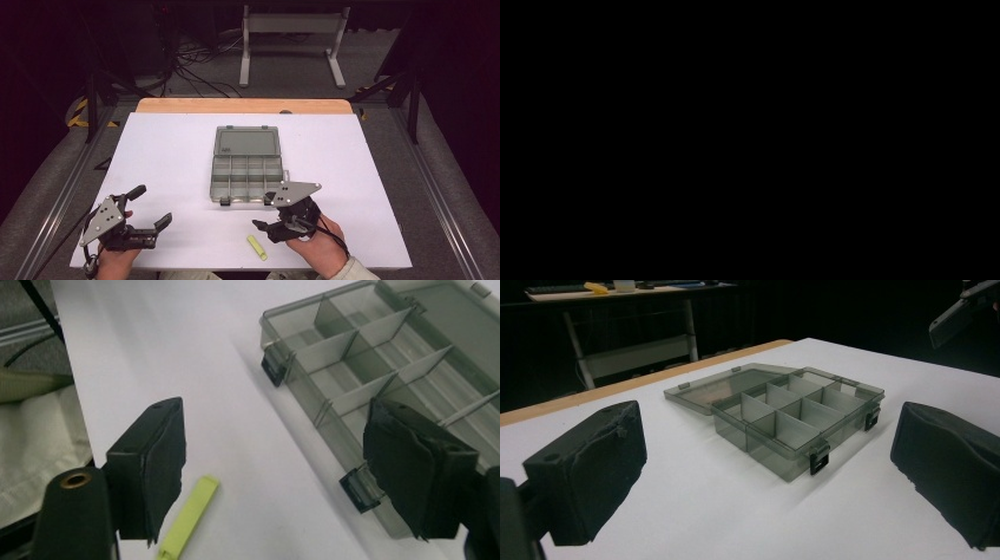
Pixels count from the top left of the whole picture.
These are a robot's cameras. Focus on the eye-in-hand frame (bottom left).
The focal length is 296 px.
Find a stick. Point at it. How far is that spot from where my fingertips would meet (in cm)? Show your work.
Where the fingertips would meet: at (272, 414), depth ≈ 11.2 cm
Stick: at (189, 515), depth ≈ 19.1 cm
Forward = object depth − fingertip depth = 19.1 − 11.2 = 7.9 cm
Right of the fingertips ≈ -4.8 cm
Down from the fingertips ≈ 7.0 cm
Distance = √(forward² + right² + down²) = √(7.9² + (-4.8)² + 7.0²) = 11.6 cm
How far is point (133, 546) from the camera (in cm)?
19.1
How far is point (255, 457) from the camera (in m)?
0.224
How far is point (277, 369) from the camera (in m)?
0.240
